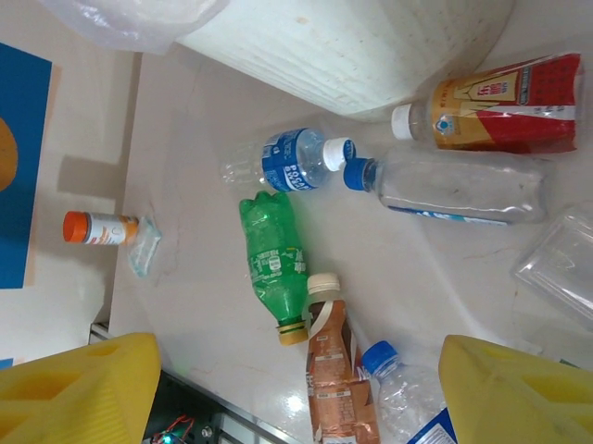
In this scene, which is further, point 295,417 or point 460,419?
point 295,417

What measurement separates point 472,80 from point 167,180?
1.607 feet

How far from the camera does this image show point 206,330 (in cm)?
50.7

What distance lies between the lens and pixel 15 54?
2.023 ft

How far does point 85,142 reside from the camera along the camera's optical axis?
0.711 metres

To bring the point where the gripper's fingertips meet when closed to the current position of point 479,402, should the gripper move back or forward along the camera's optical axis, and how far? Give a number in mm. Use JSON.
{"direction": "back", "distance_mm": 18}

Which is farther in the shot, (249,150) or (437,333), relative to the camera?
(249,150)

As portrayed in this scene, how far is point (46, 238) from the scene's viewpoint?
2.185 feet

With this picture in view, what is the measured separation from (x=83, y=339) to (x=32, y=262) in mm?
187

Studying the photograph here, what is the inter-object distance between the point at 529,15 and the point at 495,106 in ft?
0.367

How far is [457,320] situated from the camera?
0.992 feet

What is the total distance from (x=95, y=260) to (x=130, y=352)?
0.756m

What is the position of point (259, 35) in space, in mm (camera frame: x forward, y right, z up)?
(205, -20, 106)

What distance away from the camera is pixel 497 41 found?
0.997 ft

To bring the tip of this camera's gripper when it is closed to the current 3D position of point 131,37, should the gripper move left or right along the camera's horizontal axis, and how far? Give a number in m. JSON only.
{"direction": "left", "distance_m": 0.082}

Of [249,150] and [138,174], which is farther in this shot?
[138,174]

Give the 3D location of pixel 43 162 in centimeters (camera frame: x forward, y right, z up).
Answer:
(65.6, -45.8, 10.9)

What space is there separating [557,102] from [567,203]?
0.081 metres

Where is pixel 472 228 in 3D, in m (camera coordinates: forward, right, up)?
(0.303, 0.148, -0.006)

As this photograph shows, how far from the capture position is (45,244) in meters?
0.665

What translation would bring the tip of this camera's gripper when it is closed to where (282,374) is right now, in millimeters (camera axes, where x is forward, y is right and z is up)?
(320, -16, -140)

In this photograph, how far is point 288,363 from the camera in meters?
0.410

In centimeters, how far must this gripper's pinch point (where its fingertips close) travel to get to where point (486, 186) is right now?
21.3

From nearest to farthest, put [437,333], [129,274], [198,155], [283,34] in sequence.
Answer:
[283,34] → [437,333] → [198,155] → [129,274]

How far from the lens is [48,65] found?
655 mm

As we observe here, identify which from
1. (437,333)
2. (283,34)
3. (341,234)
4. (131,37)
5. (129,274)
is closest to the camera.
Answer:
(131,37)

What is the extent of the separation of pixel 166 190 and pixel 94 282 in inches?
11.50
